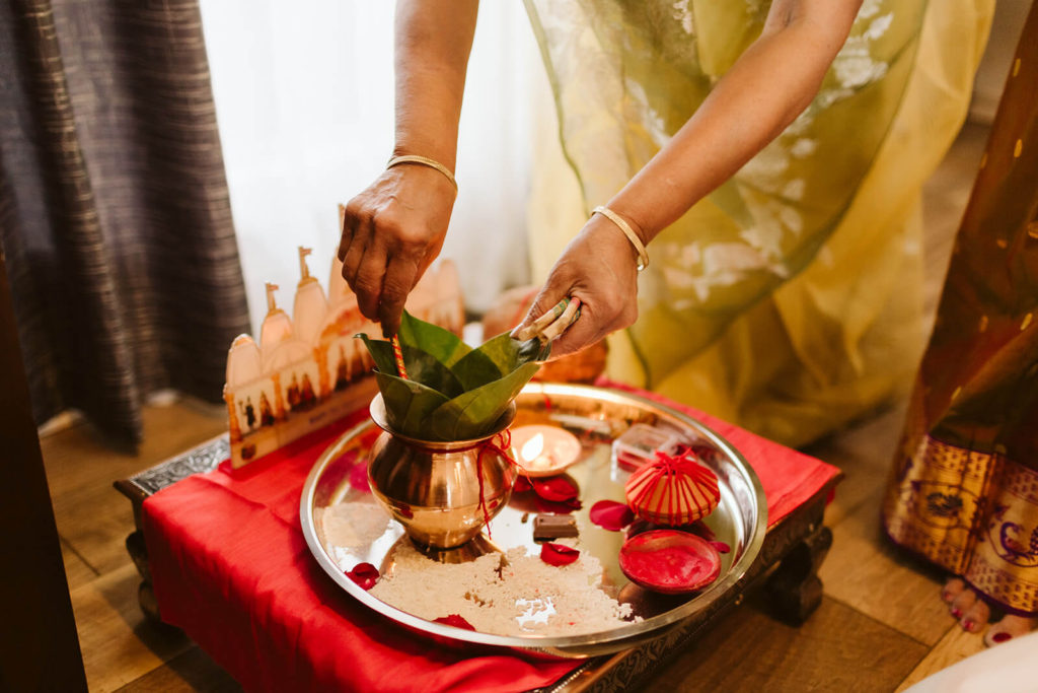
For a two-finger grasp, how wide is the copper kalash pot? A rough figure will do. Answer: about 4 inches
The red powder bowl, length end to end? A rough figure will do. Answer: about 3 inches
How far away from the viewer does the red powder bowl sit? A rough figure will do. Answer: about 40 inches
Please tell me how long the silver thali plate is. A rough figure will do. Answer: about 15 inches
Which is the far one, the copper kalash pot or the miniature temple model? Answer: the miniature temple model
Depth estimate for the silver thali plate, please. A rough figure will do. Answer: about 45 inches
